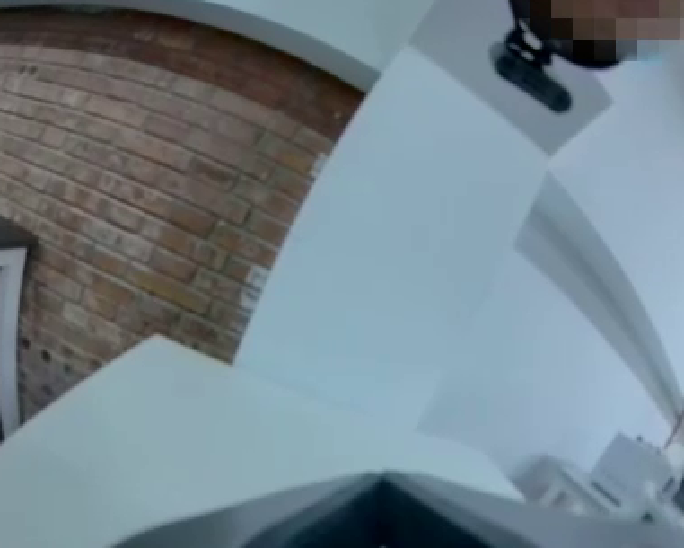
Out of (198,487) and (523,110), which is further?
(523,110)

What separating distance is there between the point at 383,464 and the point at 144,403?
0.359 metres

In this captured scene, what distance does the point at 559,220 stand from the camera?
70.4cm

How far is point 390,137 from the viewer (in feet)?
1.605

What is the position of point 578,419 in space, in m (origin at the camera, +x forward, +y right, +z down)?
(0.863, 1.118, 0.631)

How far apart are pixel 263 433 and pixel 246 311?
1.262 ft

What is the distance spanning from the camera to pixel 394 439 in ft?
1.497

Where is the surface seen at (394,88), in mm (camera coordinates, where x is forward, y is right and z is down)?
(486, 88, -356)

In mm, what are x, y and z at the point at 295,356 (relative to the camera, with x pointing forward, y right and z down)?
(487, -89, 150)

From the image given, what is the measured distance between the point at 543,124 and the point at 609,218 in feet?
1.346

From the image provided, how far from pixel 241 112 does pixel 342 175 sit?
0.368 m

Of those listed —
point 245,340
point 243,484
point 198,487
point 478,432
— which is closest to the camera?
point 198,487

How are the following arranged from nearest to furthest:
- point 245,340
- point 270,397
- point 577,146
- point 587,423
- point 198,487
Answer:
point 198,487
point 270,397
point 245,340
point 577,146
point 587,423

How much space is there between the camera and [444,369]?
1.727ft

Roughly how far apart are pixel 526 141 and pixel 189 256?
82.1 cm

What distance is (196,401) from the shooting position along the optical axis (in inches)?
12.84

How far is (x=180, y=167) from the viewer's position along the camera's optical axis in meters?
0.628

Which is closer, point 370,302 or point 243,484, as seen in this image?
point 243,484

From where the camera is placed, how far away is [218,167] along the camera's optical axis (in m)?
0.640

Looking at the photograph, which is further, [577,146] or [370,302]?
[577,146]

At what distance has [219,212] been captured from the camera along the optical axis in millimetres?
647

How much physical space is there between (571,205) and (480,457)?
0.728 meters

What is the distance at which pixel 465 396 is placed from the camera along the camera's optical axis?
2.468 feet
